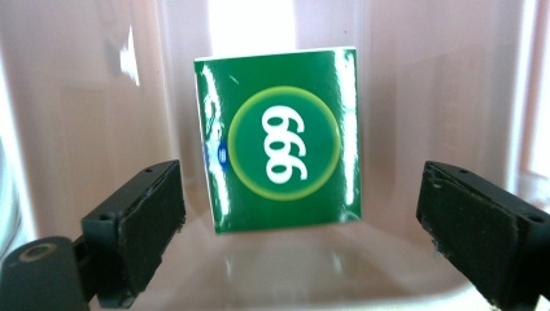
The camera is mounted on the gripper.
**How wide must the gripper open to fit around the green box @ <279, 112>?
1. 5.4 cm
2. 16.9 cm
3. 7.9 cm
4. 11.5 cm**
3. 7.9 cm

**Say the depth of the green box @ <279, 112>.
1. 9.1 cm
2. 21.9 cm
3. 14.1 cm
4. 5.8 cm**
3. 14.1 cm

